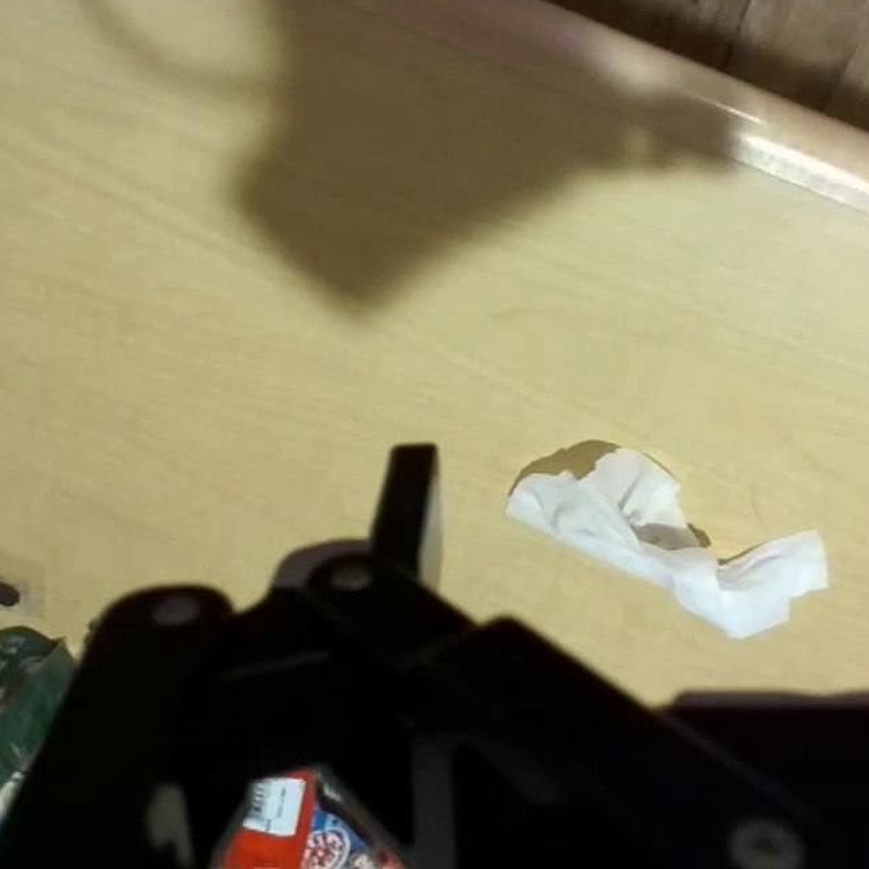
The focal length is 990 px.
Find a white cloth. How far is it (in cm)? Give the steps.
Pixel: (674, 564)
Edges: (529, 474), (799, 597)
Span in the image = sqrt((799 - 529)^2 + (597 - 474)^2) = 297 px
Actual span ≈ 14.7 cm
Depth = focal length * actual span / span in the image = 990 * 14.7 / 297 = 49.0 cm
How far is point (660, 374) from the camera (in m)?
0.450
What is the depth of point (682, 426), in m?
0.460
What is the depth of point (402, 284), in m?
0.450
